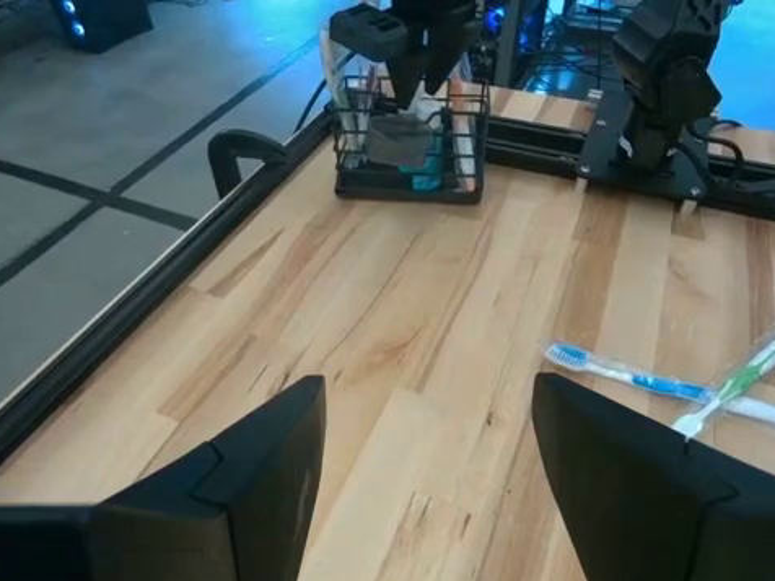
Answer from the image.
Q: What forward distance along the tool axis separates the fingertips from the holder located at (411, 147) (cm)? Answer in a sentence.
A: The forward offset of the holder located at (411, 147) from the gripper's fingertips along the gripper's pointing direction is 41.9 centimetres.
